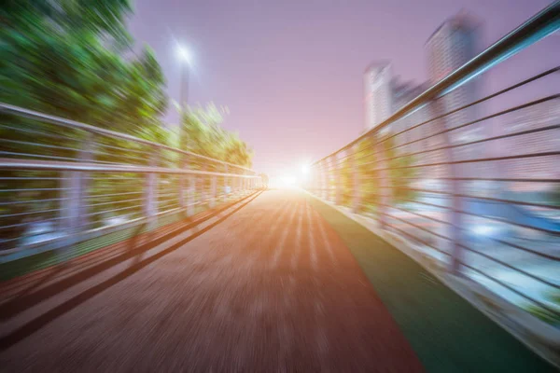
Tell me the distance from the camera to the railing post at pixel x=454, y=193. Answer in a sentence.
The range from the camera to the railing post at pixel x=454, y=193 is 153 cm.
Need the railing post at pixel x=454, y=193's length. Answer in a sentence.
A ruler laid along the railing post at pixel x=454, y=193 would read about 110 cm.
